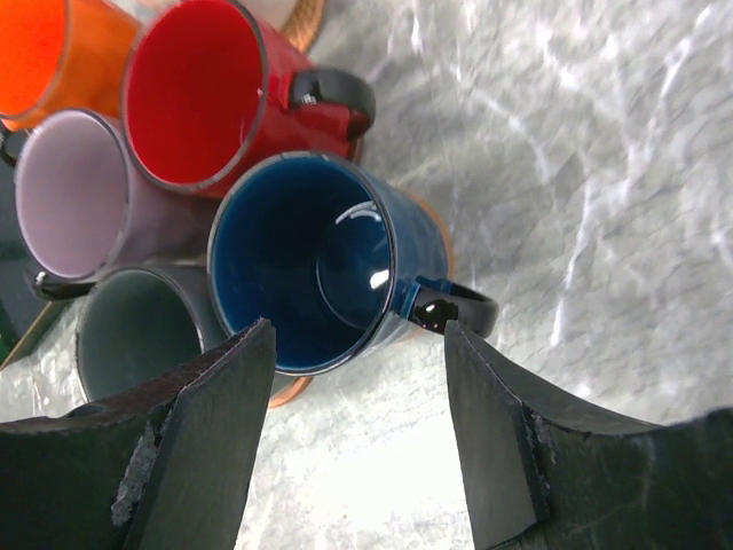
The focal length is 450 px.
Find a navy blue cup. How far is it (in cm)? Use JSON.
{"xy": [322, 251], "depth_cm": 25.4}
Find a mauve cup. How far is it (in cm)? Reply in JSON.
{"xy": [93, 218], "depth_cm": 27.8}
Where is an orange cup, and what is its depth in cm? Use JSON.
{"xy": [64, 48], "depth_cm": 23.2}
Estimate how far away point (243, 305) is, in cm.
20.2
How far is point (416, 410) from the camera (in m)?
0.256
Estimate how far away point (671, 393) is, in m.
0.207
